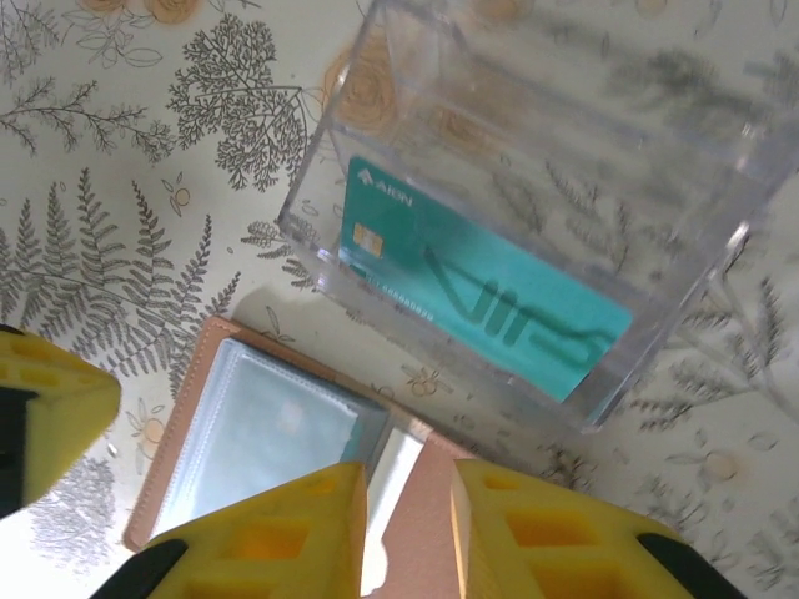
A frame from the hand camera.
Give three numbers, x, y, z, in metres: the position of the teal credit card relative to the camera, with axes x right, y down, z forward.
0.035, 0.005, 0.132

